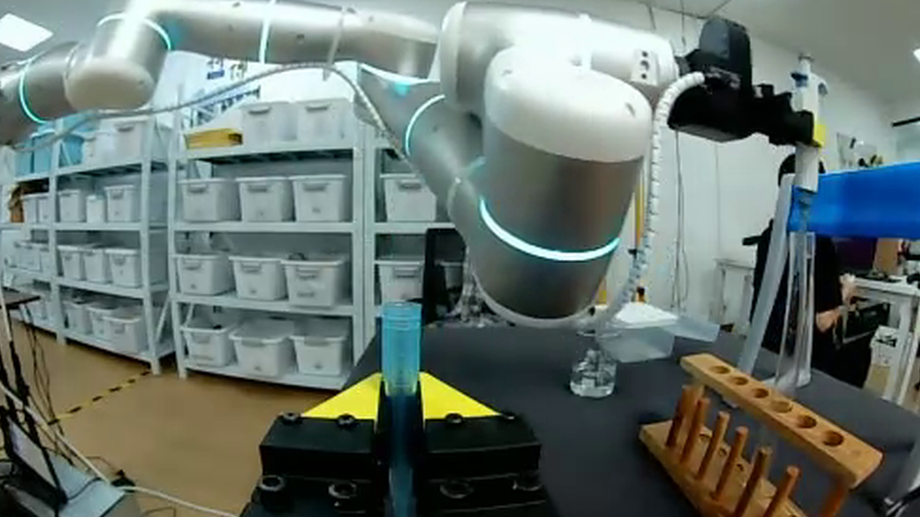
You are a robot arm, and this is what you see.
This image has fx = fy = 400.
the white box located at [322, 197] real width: 0.29 metres.
